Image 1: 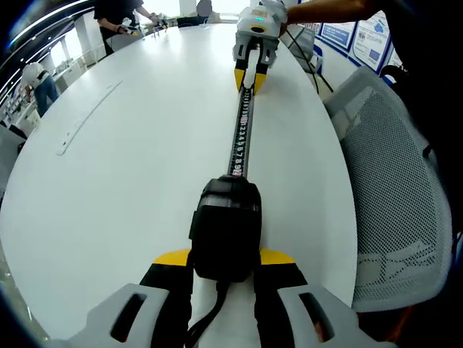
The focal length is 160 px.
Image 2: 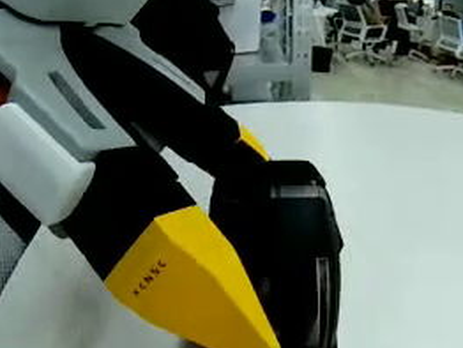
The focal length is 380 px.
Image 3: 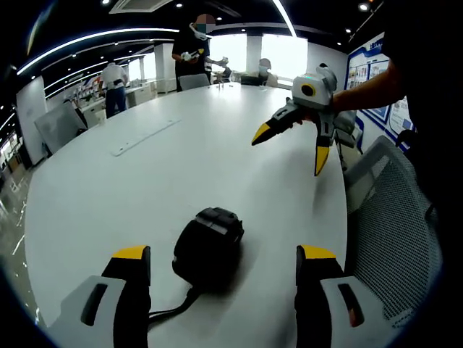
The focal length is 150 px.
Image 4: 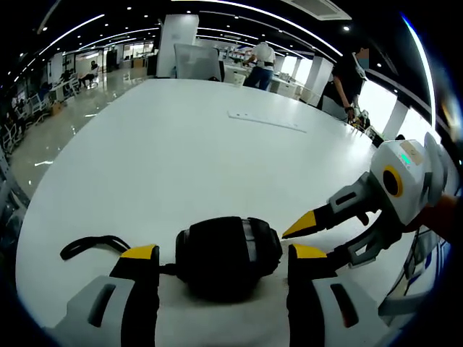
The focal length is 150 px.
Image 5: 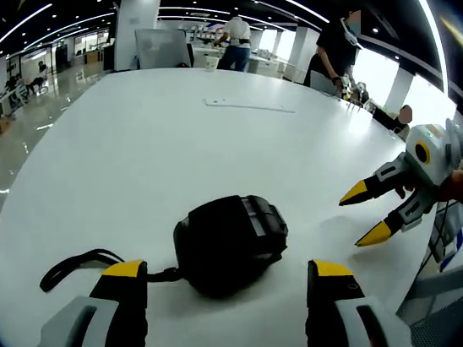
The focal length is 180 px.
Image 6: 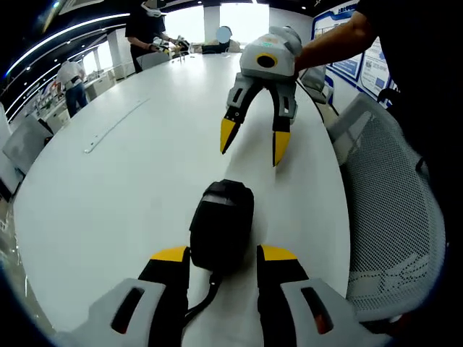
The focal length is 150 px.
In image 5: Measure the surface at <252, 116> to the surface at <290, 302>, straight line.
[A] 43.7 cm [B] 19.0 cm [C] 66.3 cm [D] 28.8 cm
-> [A] 43.7 cm
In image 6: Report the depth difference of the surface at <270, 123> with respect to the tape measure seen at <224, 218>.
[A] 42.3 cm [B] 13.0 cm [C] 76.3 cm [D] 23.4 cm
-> [D] 23.4 cm
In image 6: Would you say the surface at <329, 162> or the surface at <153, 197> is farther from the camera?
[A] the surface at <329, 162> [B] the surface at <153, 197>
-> [A] the surface at <329, 162>
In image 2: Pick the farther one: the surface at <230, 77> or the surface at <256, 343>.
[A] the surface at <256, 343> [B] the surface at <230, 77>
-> [B] the surface at <230, 77>
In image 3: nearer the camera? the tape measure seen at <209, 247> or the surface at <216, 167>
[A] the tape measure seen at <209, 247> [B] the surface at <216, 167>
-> [A] the tape measure seen at <209, 247>
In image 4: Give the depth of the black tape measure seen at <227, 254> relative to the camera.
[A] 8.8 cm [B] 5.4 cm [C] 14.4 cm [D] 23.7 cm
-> [A] 8.8 cm
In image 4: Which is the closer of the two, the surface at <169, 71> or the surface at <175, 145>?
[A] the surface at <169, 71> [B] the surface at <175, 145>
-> [B] the surface at <175, 145>
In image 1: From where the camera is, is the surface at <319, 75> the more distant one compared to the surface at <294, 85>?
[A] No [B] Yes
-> [B] Yes
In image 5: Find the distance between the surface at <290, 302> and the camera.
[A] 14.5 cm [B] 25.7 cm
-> [A] 14.5 cm
